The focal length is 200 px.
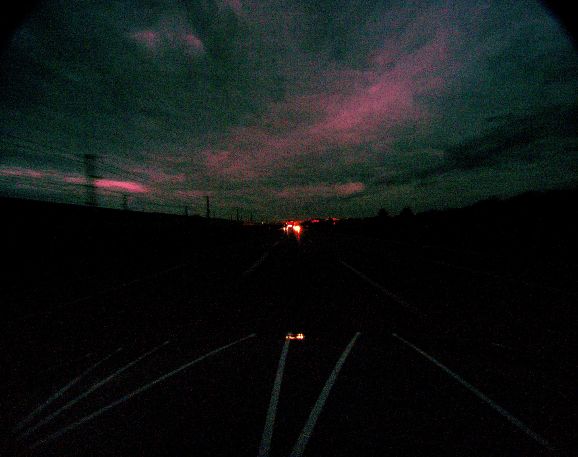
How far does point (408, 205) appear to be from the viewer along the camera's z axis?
6539 cm

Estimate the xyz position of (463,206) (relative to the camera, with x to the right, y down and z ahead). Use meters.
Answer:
(41.82, -5.70, 48.97)

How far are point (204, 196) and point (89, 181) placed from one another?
44451 mm

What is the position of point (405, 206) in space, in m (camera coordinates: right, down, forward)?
(37.41, -7.91, 65.84)

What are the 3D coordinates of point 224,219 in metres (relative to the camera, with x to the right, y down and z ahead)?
(-20.74, -3.57, 63.88)

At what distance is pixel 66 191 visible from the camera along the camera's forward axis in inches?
1259

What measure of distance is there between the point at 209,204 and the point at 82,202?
44.9 m

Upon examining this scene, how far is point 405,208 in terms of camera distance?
65317 mm

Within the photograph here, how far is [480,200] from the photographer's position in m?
42.8

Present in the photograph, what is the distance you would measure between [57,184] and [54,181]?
6.34m

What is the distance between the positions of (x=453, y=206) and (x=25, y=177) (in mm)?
81134

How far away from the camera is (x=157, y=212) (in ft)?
105

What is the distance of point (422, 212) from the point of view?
215ft

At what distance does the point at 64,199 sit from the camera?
3215 centimetres

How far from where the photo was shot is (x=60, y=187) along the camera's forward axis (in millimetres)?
30328

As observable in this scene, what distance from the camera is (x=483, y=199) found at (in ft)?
154
